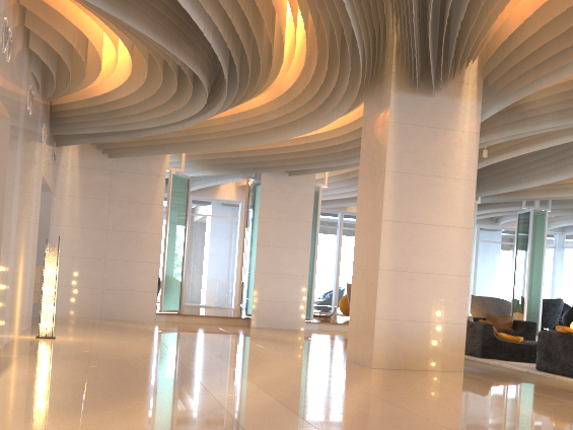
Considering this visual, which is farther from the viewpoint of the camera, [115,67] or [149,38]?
[115,67]

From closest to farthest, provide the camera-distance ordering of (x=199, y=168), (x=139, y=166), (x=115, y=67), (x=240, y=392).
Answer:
(x=240, y=392)
(x=115, y=67)
(x=139, y=166)
(x=199, y=168)

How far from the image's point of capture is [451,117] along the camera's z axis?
38.0 feet

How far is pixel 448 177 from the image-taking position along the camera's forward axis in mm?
11521

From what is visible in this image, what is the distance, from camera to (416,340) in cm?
1129

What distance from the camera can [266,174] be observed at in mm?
20851

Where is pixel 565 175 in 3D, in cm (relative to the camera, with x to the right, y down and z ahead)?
(556, -80, 1758)

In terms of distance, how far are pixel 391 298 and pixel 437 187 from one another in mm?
1559

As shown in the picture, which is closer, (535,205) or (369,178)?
(369,178)

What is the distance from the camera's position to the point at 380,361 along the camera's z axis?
36.7ft

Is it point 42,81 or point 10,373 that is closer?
point 10,373

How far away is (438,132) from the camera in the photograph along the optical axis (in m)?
11.5

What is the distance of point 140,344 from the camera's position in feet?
42.9

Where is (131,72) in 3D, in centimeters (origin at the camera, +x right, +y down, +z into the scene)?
(-241, -223, 1492)

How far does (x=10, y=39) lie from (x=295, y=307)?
39.3ft

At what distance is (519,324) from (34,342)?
10359 millimetres

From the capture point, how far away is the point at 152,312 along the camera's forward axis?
2044cm

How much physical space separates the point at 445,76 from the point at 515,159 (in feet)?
23.8

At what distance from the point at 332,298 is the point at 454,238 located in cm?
1753

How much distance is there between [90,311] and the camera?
66.2ft

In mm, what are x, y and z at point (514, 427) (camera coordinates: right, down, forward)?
(1705, 1594, 6525)

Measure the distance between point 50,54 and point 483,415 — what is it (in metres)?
8.25

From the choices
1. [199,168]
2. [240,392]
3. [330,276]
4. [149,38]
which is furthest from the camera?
[330,276]
